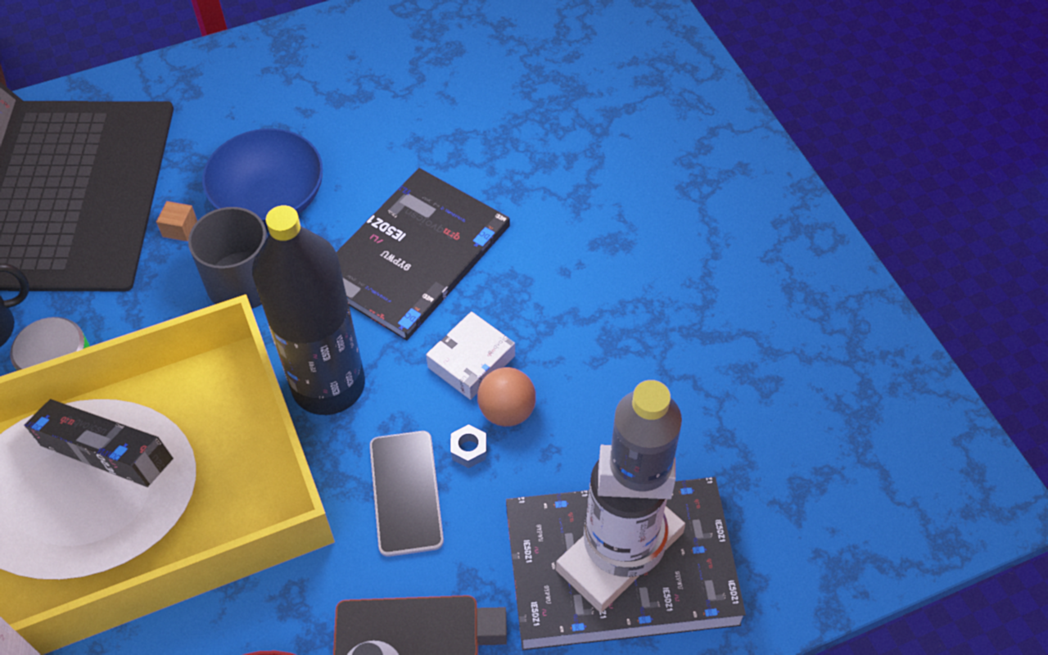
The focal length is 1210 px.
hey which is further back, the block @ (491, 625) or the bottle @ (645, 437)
block
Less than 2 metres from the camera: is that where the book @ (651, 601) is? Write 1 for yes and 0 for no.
1
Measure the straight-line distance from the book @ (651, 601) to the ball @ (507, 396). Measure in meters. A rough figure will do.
0.3
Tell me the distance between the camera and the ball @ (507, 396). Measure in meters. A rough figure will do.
1.3
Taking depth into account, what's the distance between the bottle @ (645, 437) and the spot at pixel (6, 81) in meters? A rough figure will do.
2.3
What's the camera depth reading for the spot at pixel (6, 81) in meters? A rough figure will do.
2.8
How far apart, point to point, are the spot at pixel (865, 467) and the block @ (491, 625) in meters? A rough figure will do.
0.5
